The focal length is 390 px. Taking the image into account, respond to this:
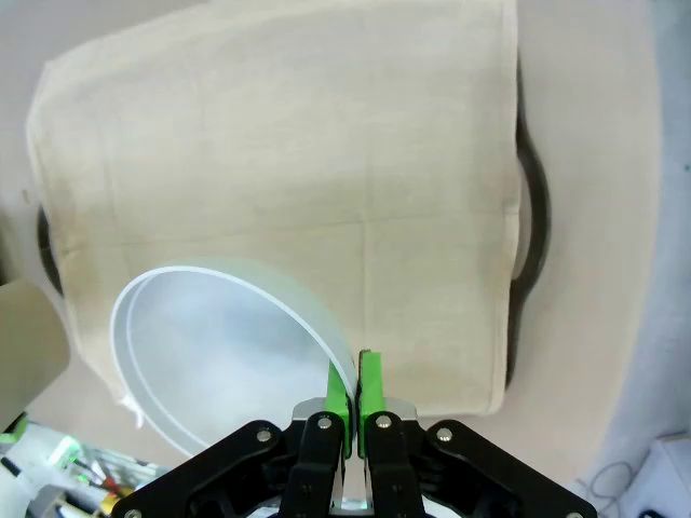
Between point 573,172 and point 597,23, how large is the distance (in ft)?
0.370

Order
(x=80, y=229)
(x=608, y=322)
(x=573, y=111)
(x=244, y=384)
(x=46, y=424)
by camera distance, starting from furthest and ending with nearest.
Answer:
(x=46, y=424) → (x=80, y=229) → (x=608, y=322) → (x=573, y=111) → (x=244, y=384)

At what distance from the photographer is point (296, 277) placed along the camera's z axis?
0.943 ft

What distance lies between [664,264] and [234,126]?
1483 mm

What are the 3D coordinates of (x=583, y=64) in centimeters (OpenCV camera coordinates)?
(16.1, -13.8, 20.7)

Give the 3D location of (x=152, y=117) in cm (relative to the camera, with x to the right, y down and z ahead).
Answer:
(-15.1, -11.6, 26.3)

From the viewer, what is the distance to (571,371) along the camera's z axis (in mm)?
286

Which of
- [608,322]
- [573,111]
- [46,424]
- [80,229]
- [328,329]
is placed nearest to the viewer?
[328,329]

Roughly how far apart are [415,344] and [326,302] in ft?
0.243

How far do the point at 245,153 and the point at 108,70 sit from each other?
152 mm

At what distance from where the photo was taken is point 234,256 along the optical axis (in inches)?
11.44

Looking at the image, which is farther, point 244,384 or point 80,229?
point 80,229

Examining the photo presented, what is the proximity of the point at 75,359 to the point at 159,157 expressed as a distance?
286 mm

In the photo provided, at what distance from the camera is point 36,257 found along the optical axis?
1.105 ft

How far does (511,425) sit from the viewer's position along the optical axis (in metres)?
0.314

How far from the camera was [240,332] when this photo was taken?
6.61 inches

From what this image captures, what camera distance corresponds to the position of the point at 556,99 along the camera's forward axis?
0.722 feet

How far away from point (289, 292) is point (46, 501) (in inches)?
158.91

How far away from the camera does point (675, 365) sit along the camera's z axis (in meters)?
1.205

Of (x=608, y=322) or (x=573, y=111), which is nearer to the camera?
(x=573, y=111)

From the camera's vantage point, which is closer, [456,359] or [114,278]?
[456,359]

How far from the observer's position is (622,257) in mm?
247

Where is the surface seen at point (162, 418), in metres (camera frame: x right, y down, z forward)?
(-0.093, 0.076, 0.171)
